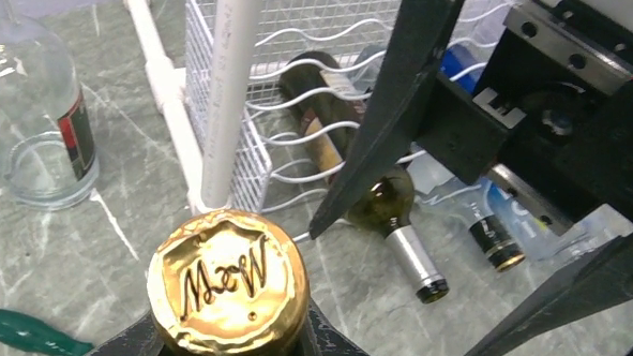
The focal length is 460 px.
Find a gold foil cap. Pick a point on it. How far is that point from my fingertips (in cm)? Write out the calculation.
Where the fingertips would meet: pixel (246, 297), depth ≈ 14.9 cm
Gold foil cap: pixel (227, 277), depth ≈ 9.9 cm
Ahead = object depth - fingertip depth = 9.9 - 14.9 = -5.0 cm
Right of the fingertips ≈ -0.2 cm
Down from the fingertips ≈ -1.0 cm
Distance = √(ahead² + right² + down²) = √((-5.0)² + (-0.2)² + (-1.0)²) = 5.1 cm
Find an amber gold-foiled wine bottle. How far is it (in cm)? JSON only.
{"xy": [378, 213], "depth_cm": 43.1}
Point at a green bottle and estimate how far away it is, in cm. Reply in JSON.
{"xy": [18, 330], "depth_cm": 35.9}
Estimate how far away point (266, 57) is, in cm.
57.8
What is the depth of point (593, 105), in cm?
17.0
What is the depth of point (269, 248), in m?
0.102
